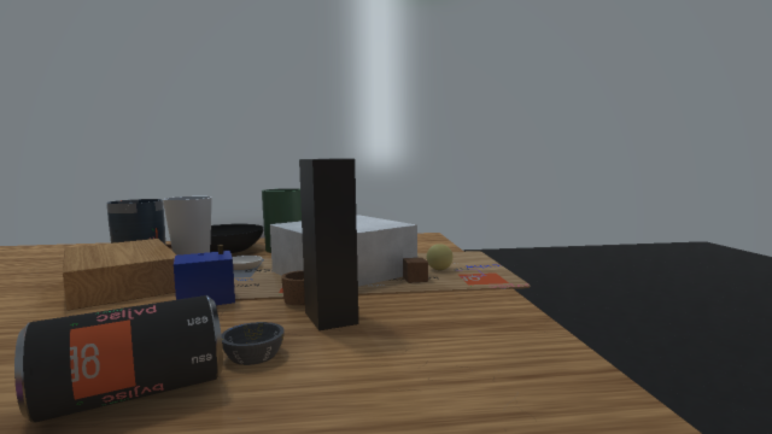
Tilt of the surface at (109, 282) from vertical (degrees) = 0
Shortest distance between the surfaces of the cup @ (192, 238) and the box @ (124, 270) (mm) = 13
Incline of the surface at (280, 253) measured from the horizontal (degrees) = 90
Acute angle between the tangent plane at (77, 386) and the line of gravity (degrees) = 6
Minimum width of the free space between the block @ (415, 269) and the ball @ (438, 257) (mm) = 27
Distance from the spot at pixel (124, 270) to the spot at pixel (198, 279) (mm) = 112
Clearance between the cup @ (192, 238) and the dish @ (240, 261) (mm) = 36
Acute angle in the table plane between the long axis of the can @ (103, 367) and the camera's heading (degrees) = 61
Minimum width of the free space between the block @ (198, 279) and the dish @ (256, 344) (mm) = 127
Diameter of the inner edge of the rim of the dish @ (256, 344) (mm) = 48
